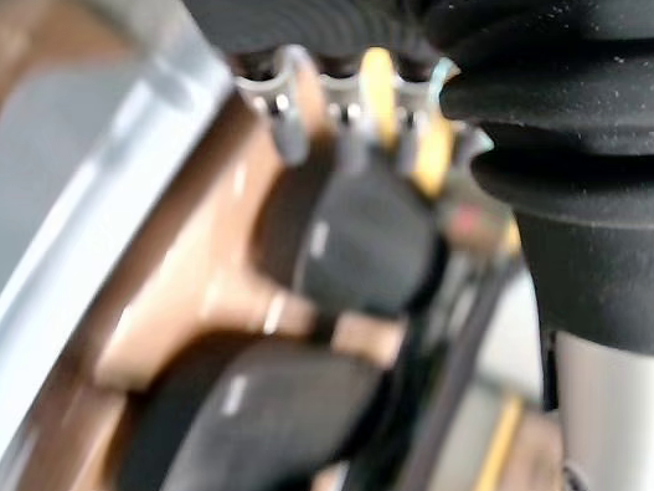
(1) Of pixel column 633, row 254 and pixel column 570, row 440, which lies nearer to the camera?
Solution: pixel column 633, row 254
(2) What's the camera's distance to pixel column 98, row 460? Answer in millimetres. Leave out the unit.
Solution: 205
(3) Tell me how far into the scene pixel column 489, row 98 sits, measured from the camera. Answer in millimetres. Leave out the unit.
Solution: 59
